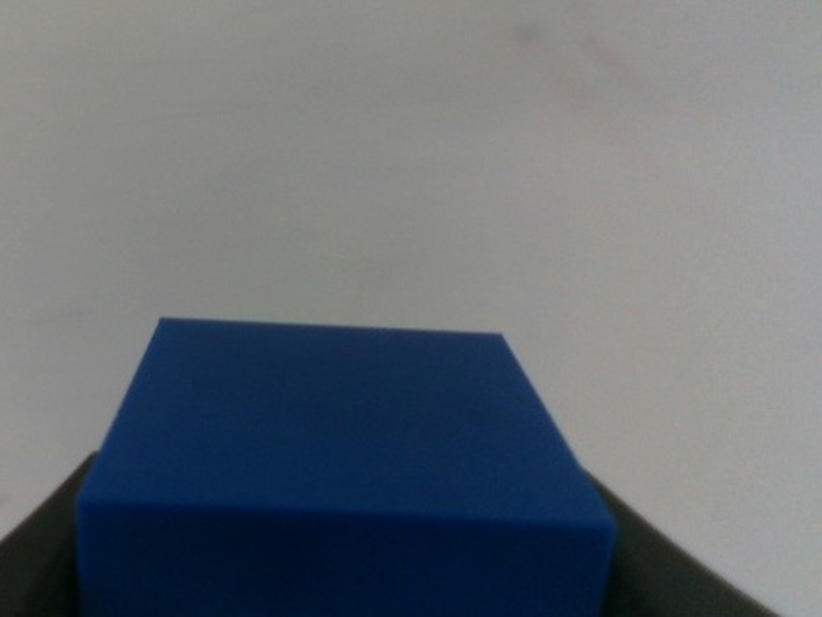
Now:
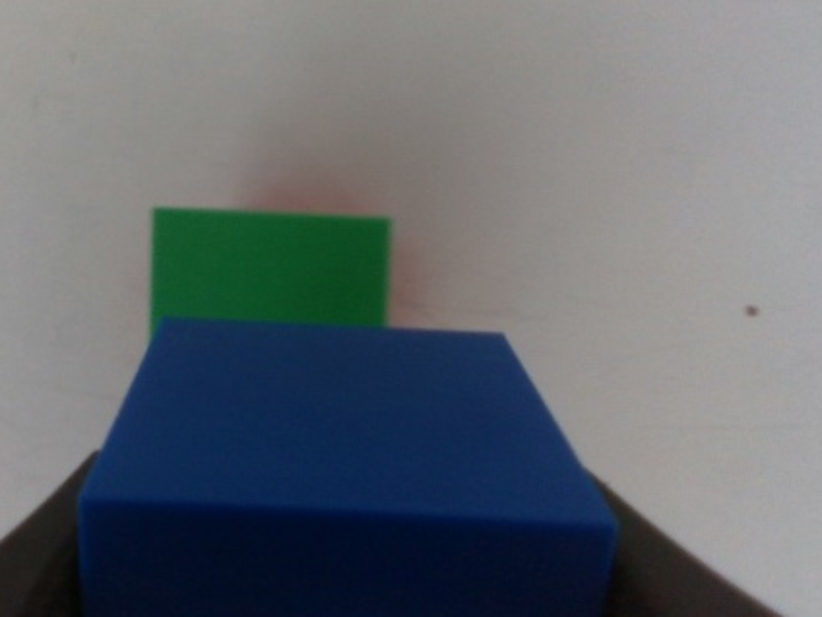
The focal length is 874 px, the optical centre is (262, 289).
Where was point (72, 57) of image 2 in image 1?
out of view
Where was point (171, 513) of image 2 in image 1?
on the gripper
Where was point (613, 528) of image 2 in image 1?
on the gripper
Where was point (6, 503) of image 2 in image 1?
out of view
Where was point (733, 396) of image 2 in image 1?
out of view
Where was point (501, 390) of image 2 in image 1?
on the gripper
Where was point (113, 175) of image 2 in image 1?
out of view
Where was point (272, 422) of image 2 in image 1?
on the gripper
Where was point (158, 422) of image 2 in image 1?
on the gripper
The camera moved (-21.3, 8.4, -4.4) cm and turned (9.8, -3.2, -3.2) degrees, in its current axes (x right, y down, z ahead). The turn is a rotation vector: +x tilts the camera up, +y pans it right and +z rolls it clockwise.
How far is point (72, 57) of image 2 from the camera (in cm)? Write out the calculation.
Same point in image 1: out of view, so can't triangulate
Estimated depth ≈ 27.9 cm
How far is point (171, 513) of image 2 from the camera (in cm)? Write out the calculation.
Same point in image 1: it moves with the camera, so can't triangulate
Estimated depth ≈ 9.3 cm
